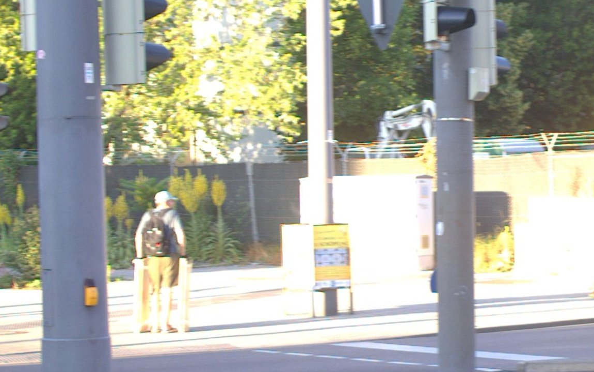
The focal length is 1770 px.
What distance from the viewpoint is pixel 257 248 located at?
39.3m

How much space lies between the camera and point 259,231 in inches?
1553

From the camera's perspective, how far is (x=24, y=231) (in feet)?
134

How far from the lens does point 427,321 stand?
76.5 ft

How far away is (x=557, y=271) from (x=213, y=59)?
2664 centimetres

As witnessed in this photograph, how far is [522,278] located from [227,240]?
27.7 ft

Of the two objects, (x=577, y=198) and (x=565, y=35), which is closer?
(x=577, y=198)

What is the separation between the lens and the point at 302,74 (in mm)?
54180

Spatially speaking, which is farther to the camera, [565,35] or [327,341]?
[565,35]

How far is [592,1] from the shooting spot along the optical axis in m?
72.7

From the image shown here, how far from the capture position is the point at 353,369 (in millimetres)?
17089

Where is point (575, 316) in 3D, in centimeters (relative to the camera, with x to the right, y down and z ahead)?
(374, 173, 2360)

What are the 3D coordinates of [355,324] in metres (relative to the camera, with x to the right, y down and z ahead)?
(0.76, 1.81, 23.14)

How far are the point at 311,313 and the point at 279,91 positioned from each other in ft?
96.0

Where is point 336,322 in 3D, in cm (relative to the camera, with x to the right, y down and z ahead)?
(53, 181, 2365)

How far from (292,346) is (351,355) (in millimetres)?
1635

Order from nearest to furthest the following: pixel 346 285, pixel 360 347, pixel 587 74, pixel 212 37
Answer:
pixel 360 347 → pixel 346 285 → pixel 212 37 → pixel 587 74

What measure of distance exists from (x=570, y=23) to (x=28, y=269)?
140 feet

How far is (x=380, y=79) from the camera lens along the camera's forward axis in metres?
65.4

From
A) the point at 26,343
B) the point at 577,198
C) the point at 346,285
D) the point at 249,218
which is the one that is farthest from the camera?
the point at 249,218

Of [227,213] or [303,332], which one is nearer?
[303,332]

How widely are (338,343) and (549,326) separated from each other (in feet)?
10.5

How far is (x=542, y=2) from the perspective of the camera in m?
72.0
